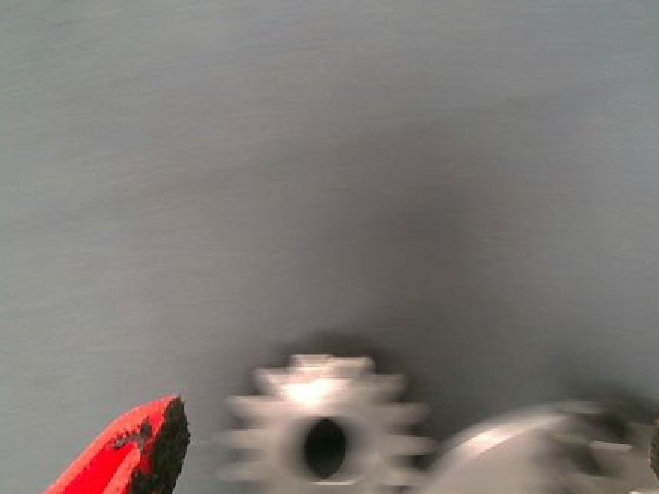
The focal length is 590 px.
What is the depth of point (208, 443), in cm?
15.5
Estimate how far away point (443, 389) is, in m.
0.159
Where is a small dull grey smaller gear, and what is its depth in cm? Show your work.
Position in the image: (348, 426)
Edges: (227, 433), (409, 459)
Size in the image = √((409 − 227)² + (459 − 433)²) = 184 px
True size ≈ 4.8 cm
Distance = focal length × true size ÷ size in the image = 590 × 4.8 ÷ 184 = 15.4 cm
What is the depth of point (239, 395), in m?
0.155
